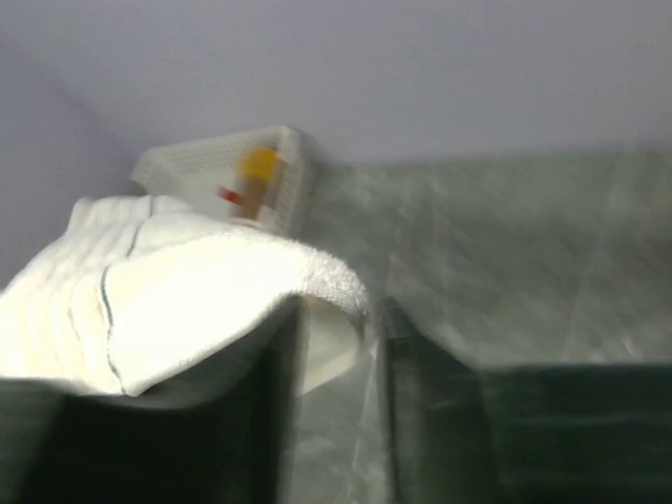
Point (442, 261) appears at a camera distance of 0.557 m.
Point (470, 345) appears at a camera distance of 0.493 m.
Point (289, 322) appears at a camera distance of 0.118 m.
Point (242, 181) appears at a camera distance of 0.670 m.
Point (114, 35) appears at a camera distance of 0.607 m.
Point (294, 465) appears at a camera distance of 0.510 m.
